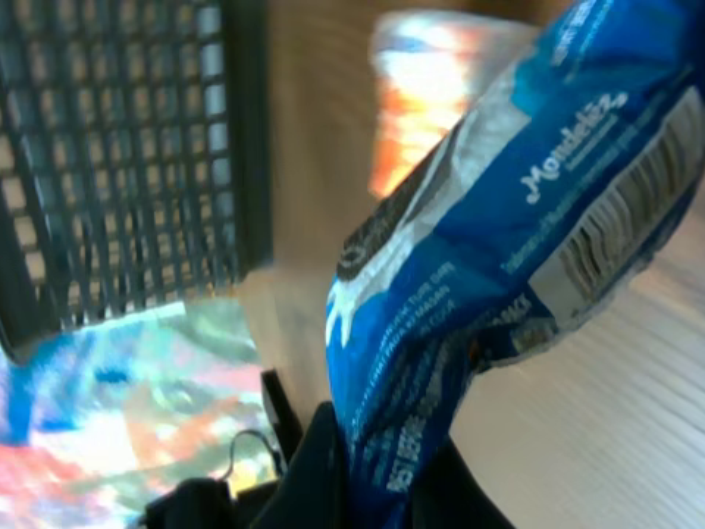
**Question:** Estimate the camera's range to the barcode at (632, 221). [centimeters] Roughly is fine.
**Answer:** The barcode at (632, 221) appears at a camera distance of 6 cm.

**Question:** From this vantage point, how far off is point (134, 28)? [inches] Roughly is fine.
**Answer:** In camera coordinates, point (134, 28) has a depth of 16 in.

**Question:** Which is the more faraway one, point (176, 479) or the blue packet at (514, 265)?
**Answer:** Looking at point (176, 479) and the blue packet at (514, 265), the one further back is point (176, 479).

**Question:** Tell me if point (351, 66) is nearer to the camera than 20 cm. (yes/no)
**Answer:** No.

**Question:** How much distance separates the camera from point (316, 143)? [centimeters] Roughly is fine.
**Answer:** The camera is separated from point (316, 143) by 35 cm.

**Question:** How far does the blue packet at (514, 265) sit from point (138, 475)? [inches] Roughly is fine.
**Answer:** The 3D distance between point (138, 475) and the blue packet at (514, 265) comes to 48 in.

